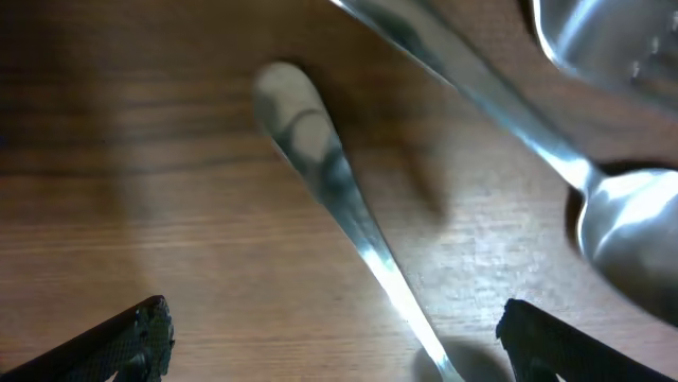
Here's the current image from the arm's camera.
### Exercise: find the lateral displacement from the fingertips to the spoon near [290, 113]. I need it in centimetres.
Left 1.4 cm

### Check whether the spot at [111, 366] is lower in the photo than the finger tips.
Yes

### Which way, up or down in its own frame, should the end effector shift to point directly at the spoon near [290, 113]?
Up

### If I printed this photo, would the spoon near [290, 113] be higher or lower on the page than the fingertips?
Higher

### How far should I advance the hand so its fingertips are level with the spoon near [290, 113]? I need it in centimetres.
3.1 cm

